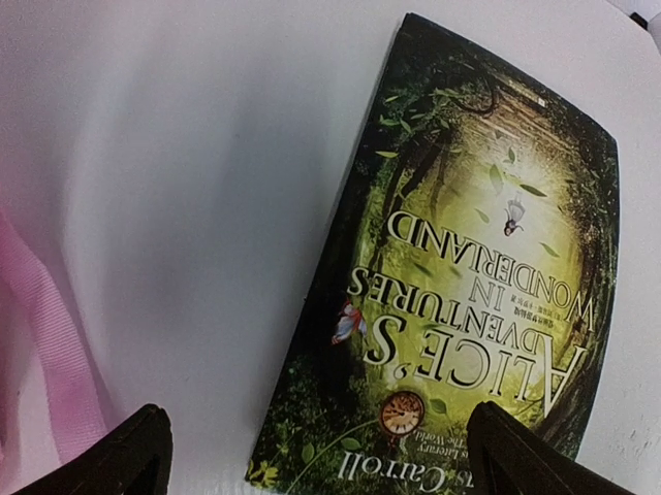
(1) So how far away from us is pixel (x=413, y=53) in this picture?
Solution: 141 millimetres
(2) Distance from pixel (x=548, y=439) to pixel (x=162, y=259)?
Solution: 180 millimetres
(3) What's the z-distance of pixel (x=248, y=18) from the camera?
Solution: 150 millimetres
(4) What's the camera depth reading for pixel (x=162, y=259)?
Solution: 125 millimetres
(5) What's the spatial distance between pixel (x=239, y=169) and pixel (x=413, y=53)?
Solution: 94 millimetres
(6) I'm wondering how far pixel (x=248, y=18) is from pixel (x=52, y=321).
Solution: 164 millimetres
